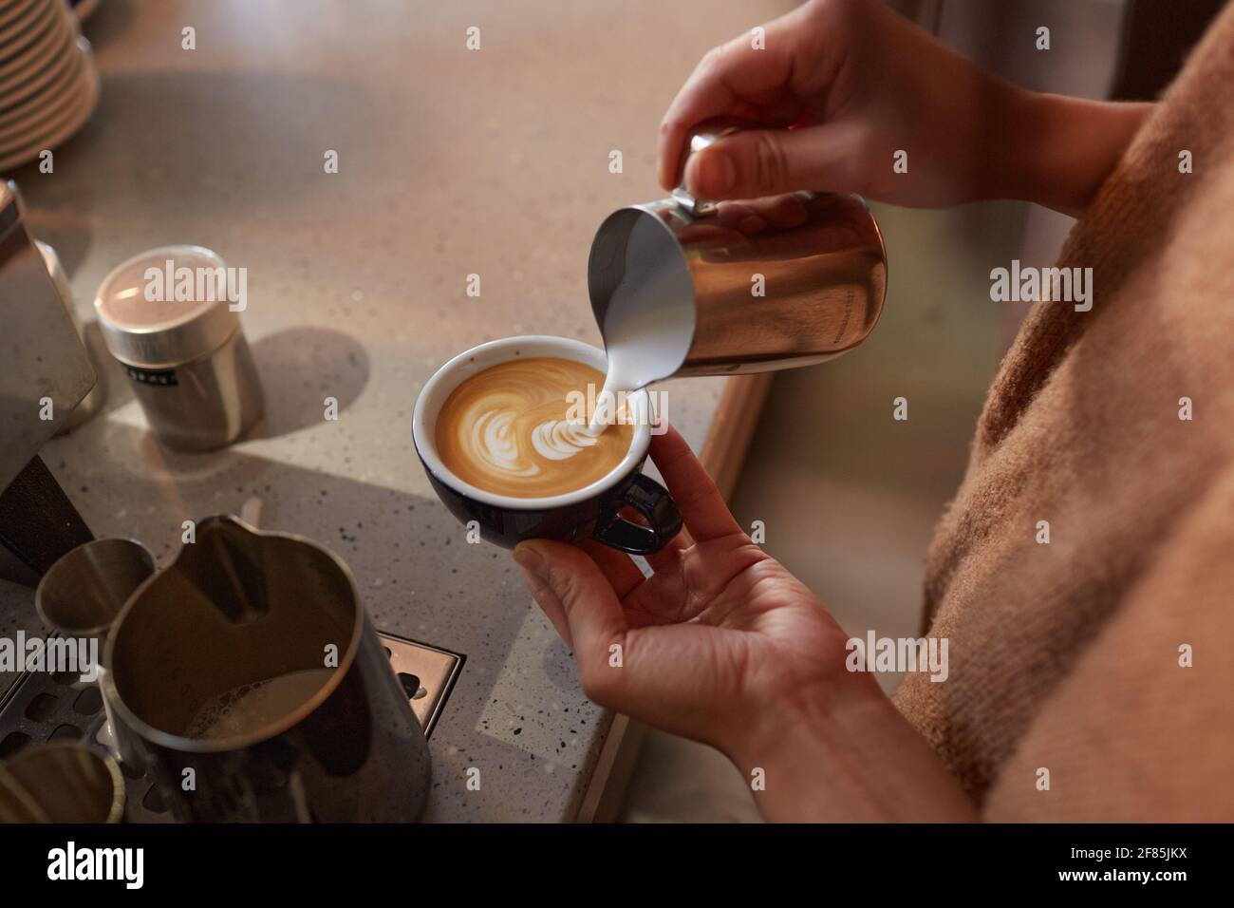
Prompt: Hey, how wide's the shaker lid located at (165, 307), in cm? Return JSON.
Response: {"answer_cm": 6.8}

